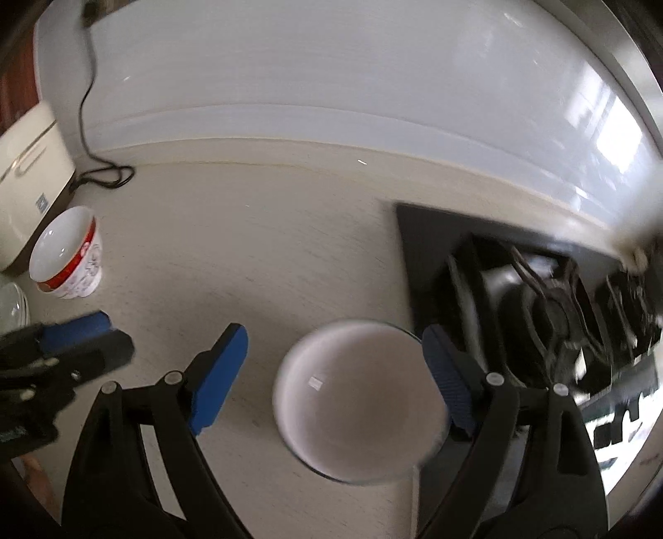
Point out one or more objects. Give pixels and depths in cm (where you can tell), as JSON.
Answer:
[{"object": "cream rice cooker", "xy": [29, 174]}, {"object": "pale speckled desk", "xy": [249, 257], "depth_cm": 26.2}, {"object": "plain white round bowl", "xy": [359, 409]}, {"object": "black gas hob", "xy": [539, 299]}, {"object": "white tiled wall", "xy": [332, 75], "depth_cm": 27.4}]

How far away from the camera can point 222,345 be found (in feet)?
0.288

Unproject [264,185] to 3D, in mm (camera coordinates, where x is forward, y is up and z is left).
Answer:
(339, 113, 97)

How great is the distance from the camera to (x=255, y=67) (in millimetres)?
259

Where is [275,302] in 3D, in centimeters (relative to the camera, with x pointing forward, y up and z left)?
(23.6, -3.5, 5.5)

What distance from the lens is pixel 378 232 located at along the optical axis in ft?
1.016

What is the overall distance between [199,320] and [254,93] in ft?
1.000

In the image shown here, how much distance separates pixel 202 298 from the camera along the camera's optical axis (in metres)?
0.226

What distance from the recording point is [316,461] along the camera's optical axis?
0.127 meters

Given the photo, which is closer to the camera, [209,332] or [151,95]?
[209,332]

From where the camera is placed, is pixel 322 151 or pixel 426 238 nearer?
pixel 426 238

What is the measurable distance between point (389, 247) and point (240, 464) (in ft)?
0.891

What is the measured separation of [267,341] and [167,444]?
0.171 meters

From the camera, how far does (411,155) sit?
14.59 inches

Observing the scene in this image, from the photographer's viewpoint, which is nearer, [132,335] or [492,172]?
[132,335]

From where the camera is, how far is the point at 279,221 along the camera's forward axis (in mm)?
301

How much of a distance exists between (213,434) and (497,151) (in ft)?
1.766

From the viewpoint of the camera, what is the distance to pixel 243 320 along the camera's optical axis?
8.66 inches
